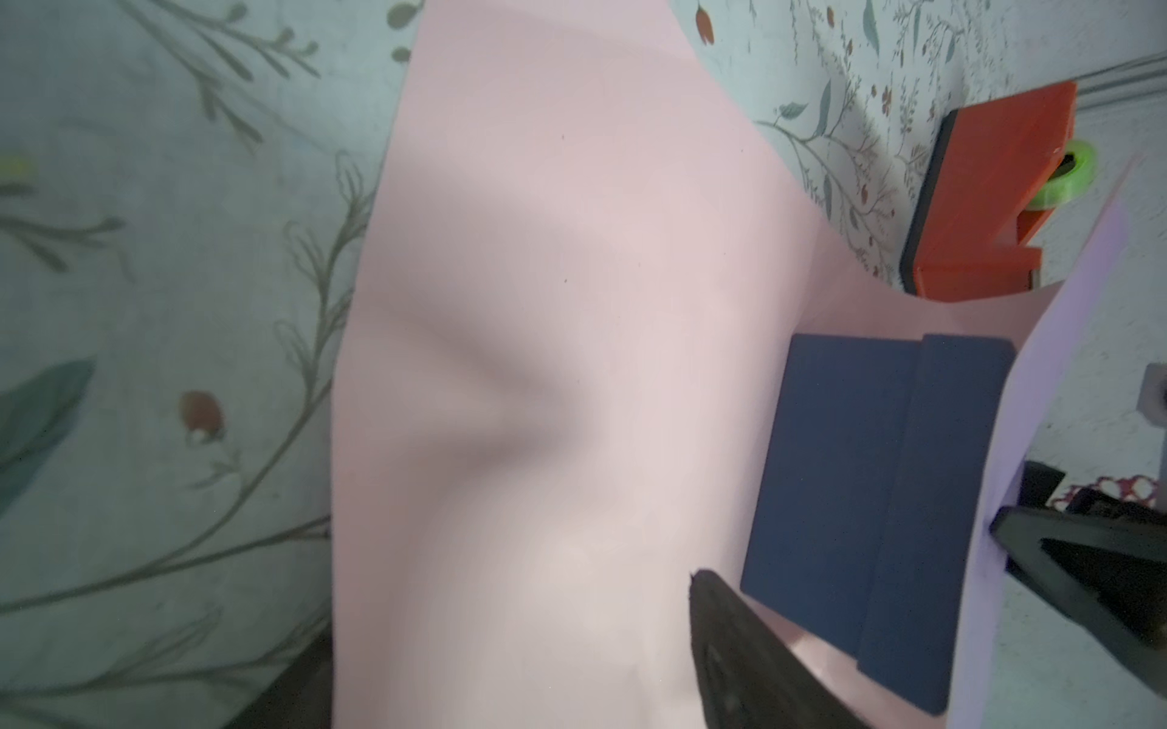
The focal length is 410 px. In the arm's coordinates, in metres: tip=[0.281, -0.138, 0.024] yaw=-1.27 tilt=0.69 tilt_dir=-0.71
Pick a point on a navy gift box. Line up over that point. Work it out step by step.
Navy gift box: pixel (839, 492)
Going straight down, the gripper lands at: (494, 546)
Offset right in the picture ~ 0.147 m
Offset up in the picture ~ -0.011 m, ignoring height (the point only appears above the landing spot because of the viewpoint)
Picture right, in the arm's axes = (cos(yaw), sin(yaw)) = (cos(-1.27), sin(-1.27)) = (0.296, -0.955)
Picture up, in the arm's axes = (-sin(yaw), cos(yaw)) = (0.955, 0.296)
Move = offset right * picture right + offset up * picture up = 0.147 * (0.296, -0.955) + (-0.011) * (0.955, 0.296) = (0.033, -0.144) m
New position = tip + move = (0.281, -0.138) + (0.033, -0.144) = (0.314, -0.282) m
Length of the move = sqrt(0.033**2 + (-0.144)**2) = 0.148 m
Lined up already (within 0.02 m)? 0.148 >= 0.02, so no
